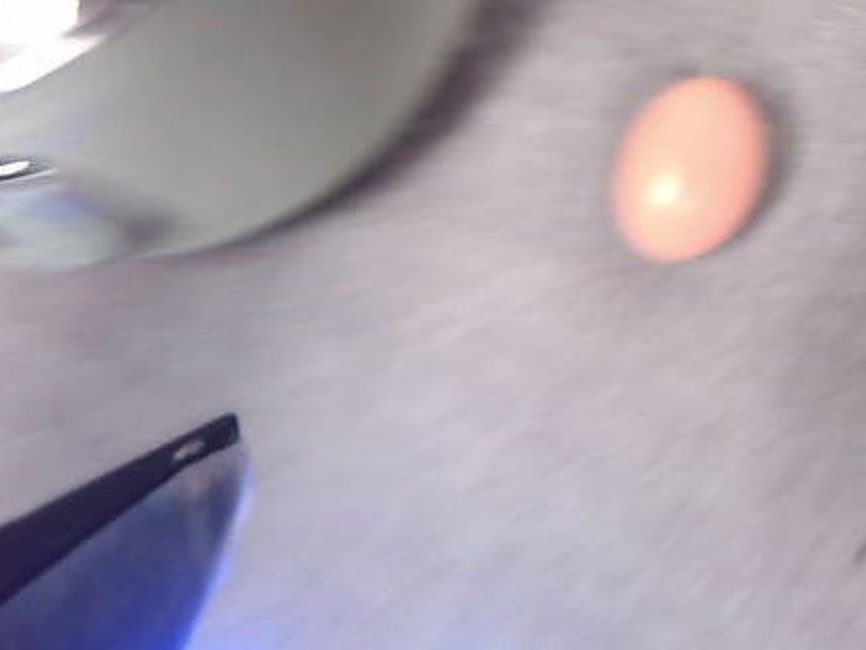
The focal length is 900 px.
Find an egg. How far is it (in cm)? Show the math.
Pixel: (689, 183)
Opposite edges: (690, 81), (690, 259)
Apparent size = 259 - 81 = 178 px
Physical size ≈ 5.6 cm
Depth = focal length · physical size / apparent size = 900 · 5.6 / 178 = 28.3 cm
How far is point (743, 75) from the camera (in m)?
0.312
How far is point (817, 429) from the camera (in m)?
0.279
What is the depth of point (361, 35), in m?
0.266
